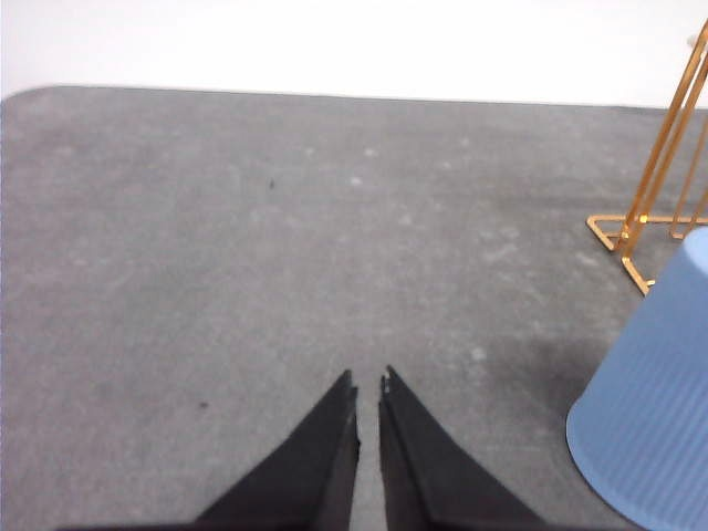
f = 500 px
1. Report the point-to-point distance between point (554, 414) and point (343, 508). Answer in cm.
19.2 cm
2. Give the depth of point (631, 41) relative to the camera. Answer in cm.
66.3 cm
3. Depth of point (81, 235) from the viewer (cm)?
37.2 cm
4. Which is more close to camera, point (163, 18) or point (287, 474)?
point (287, 474)
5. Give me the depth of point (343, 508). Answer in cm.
9.7 cm
